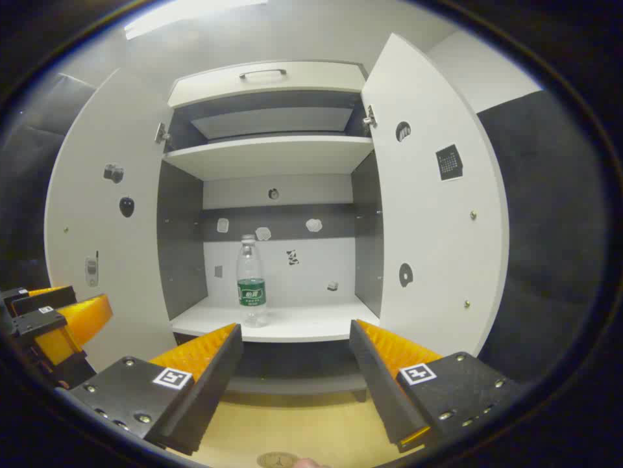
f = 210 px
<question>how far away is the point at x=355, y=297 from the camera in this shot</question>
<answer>24.7 in</answer>
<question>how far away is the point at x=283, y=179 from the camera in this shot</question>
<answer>25.7 in</answer>
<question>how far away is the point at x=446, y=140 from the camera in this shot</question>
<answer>7.1 in</answer>
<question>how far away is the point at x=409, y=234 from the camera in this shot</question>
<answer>11.6 in</answer>
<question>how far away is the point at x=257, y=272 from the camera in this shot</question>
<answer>16.8 in</answer>
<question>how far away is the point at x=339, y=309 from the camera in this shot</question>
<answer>20.6 in</answer>
